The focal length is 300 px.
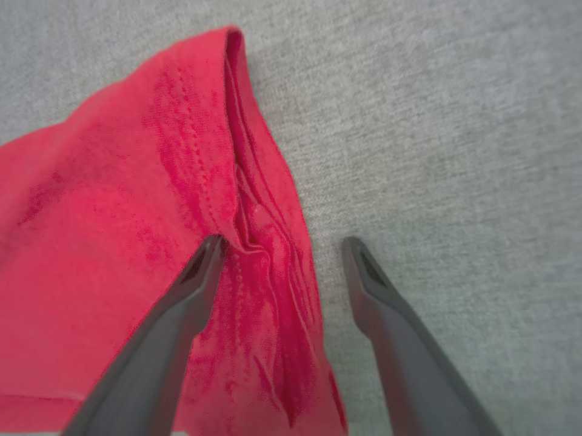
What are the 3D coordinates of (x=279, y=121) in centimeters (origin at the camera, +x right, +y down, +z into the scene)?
(-0.4, -3.1, 9.6)

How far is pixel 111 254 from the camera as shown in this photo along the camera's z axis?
0.378ft

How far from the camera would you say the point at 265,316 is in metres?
0.102

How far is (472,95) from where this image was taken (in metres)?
0.083

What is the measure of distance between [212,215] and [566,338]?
0.112 meters

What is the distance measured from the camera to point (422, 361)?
64mm

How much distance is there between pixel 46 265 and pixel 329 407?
0.432ft

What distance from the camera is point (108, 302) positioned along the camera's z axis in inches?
4.63

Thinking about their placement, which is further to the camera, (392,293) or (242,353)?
(242,353)

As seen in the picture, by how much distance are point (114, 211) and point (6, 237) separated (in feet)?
0.204

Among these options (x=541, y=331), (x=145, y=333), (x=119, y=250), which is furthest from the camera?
(x=119, y=250)

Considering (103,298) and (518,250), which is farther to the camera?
(103,298)

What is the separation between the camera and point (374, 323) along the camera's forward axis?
78 mm

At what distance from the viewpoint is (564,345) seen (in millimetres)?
86

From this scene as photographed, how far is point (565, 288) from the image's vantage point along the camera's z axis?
0.084 m

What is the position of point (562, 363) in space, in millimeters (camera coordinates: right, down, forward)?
(78, 42, 87)

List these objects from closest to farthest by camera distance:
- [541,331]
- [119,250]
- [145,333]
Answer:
[145,333], [541,331], [119,250]

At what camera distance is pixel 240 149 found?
0.096 metres

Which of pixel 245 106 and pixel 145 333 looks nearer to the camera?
pixel 145 333

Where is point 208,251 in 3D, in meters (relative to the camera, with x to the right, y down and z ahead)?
(-0.027, 0.011, 0.095)

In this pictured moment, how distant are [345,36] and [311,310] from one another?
86 mm

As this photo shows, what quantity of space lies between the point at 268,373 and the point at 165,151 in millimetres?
86

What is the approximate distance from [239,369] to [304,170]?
0.246 ft
